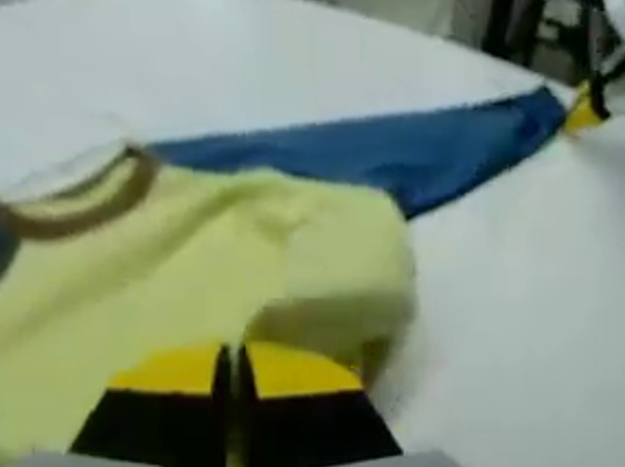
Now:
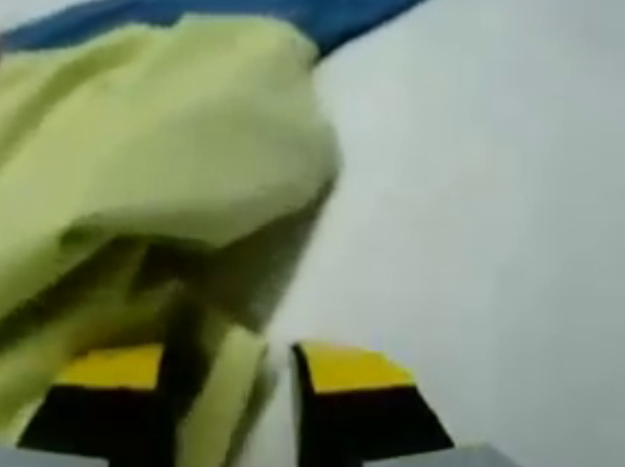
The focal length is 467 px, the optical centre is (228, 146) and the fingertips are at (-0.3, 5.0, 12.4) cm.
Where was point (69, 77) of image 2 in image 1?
[219, 201]
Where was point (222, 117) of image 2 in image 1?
[334, 259]
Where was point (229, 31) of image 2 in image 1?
[342, 194]
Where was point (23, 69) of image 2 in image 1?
[179, 182]
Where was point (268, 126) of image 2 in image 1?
[367, 269]
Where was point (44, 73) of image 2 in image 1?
[199, 191]
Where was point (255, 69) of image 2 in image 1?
[360, 226]
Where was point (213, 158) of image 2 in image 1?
[327, 290]
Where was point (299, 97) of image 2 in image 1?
[391, 250]
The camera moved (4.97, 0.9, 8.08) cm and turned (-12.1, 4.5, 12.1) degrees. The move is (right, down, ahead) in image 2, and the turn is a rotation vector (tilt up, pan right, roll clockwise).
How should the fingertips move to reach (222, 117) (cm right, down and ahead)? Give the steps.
Match in image 1: (334, 259)
Lens distortion: too large to triangulate
Depth ≈ 14.3 cm
Right of the camera = (x - centre x) * depth / focal length = (222 - 228) * 14.3 / 467 = -0.2 cm
Down from the camera = (y - centre y) * depth / focal length = (117 - 146) * 14.3 / 467 = -0.9 cm
Offset = (right, down, depth) - fingertips = (-0.2, -0.9, 14.3) - (-0.3, 5.0, 12.4) = (0.1, -5.9, 1.9) cm
Between the fingers? no
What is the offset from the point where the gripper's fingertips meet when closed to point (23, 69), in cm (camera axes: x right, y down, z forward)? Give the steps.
Match in image 1: (179, 182)
Lens distortion: too large to triangulate
Depth ≈ 22.9 cm
Right of the camera ≈ -10.9 cm
Down from the camera ≈ -4.1 cm
Offset = (right, down, depth) - fingertips = (-10.9, -4.1, 22.9) - (-0.3, 5.0, 12.4) = (-10.6, -9.1, 10.5) cm
Between the fingers? no
